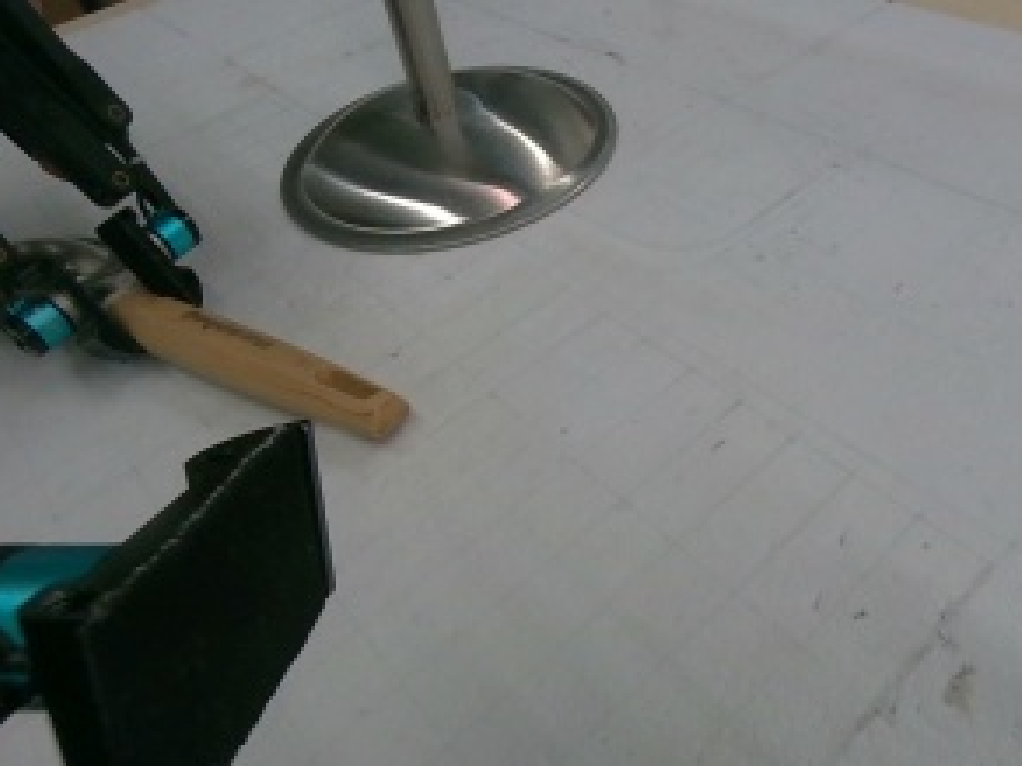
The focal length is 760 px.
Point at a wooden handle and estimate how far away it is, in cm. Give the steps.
Pixel: (194, 341)
Edge pixels: (246, 390), (266, 338)
Apparent size = sqrt((266 - 246)**2 + (390 - 338)**2) = 56 px
Actual size ~ 1.7 cm
Distance from the camera = focal length * actual size / apparent size = 760 * 1.7 / 56 = 23.1 cm
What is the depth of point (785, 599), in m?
0.180
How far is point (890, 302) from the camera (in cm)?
24.2
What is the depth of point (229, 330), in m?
0.243
